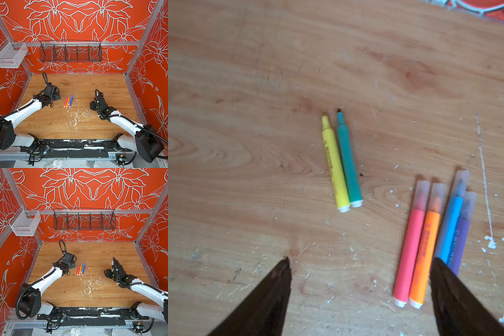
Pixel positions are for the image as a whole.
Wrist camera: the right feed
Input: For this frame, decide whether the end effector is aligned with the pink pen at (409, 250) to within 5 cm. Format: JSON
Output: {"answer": false}
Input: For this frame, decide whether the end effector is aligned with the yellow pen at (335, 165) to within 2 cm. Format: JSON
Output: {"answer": false}
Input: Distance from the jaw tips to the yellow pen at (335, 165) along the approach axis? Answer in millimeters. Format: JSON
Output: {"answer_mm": 142}
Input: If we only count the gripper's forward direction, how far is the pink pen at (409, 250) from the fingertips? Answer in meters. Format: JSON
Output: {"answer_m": 0.089}
